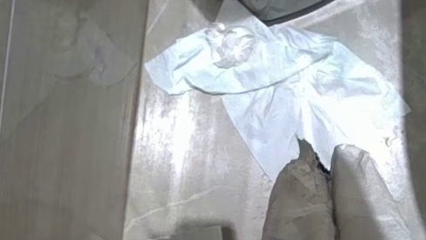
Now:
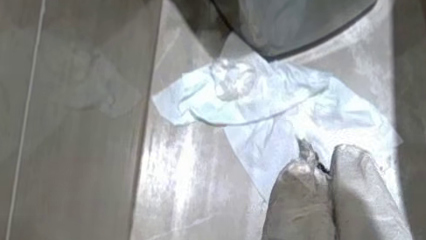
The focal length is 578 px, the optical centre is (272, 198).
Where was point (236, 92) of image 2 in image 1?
[234, 59]
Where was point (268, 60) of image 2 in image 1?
[268, 24]
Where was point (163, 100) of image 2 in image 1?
[156, 67]
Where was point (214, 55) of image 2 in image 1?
[210, 18]
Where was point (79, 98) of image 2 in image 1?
[63, 71]
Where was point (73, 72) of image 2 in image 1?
[56, 43]
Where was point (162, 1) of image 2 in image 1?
out of view
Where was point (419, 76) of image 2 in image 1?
out of view
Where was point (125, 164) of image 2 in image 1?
[117, 136]
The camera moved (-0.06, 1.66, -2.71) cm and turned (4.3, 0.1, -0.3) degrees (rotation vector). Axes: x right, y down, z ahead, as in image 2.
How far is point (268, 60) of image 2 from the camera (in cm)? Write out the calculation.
Same point in image 1: (268, 24)
Lens distortion: small
Corrected for the turn = (268, 24) rotated by (-4.3, -0.1, 0.3) degrees = (268, 70)
Parallax in y = 70 - 60 = 10 px
Pixels from centre = 70 - 198 = -128 px
Depth = (focal length × move down - pixels from centre × move ahead) / parallax = (578 × 1.66 - (-128) × (-2.71)) / 10 = (959.48 - 346.88) / 10 = 612.6 / 10 = 61.3 cm
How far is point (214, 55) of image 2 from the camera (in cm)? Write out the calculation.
Same point in image 1: (210, 18)
Lens distortion: small
Corrected for the turn = (210, 18) rotated by (-4.3, -0.1, 0.3) degrees = (211, 64)
Parallax in y = 64 - 55 = 9 px, too small to triangulate
Estimated depth ≈ 62.2 cm
